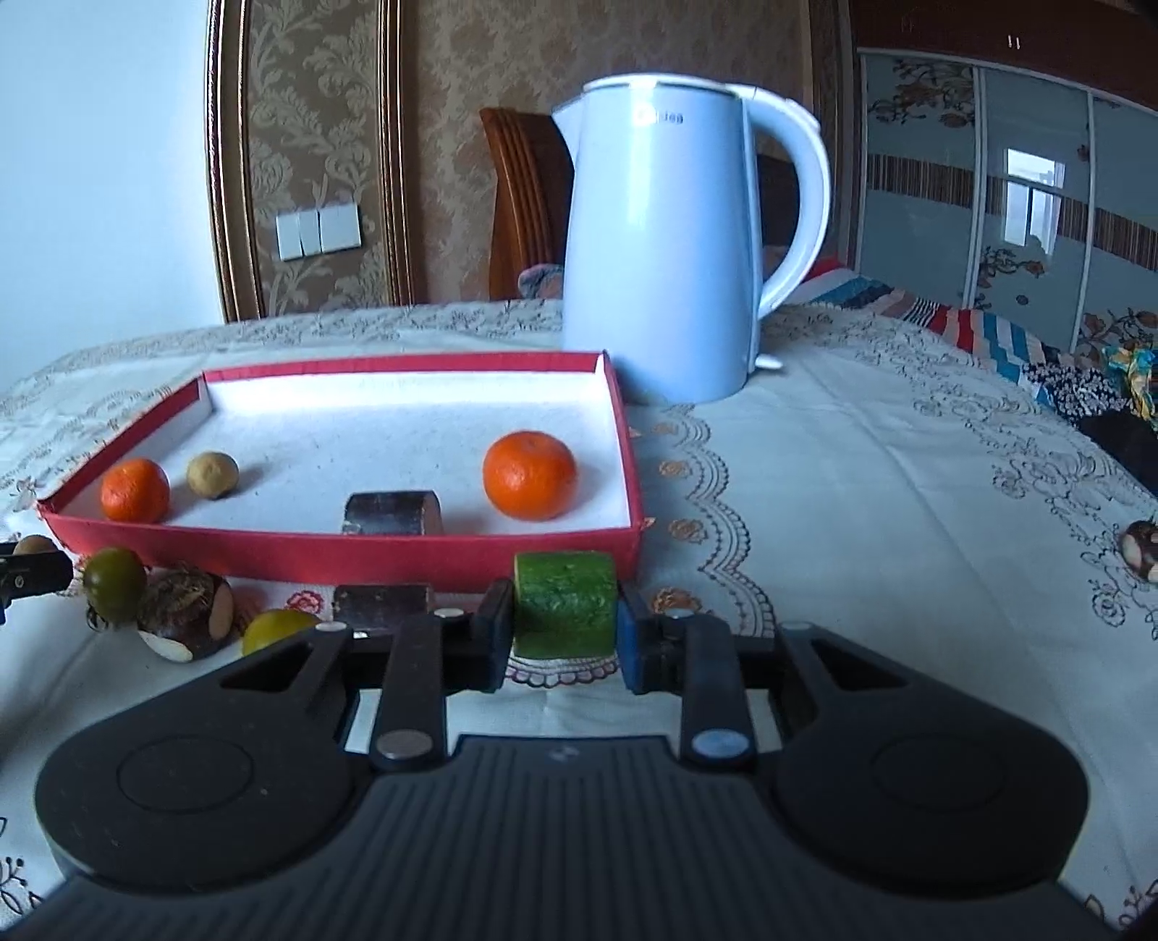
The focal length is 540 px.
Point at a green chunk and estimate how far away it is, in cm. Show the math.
Position in the image: (564, 593)
Opposite edges: (565, 552), (565, 658)
Apparent span = 658 - 552 = 106 px
True span ~ 2.7 cm
Depth = focal length * true span / apparent span = 540 * 2.7 / 106 = 13.8 cm
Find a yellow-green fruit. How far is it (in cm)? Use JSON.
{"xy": [259, 628], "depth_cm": 15.0}
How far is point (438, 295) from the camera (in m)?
1.207
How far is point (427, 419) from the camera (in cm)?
33.5
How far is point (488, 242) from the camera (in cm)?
124.3
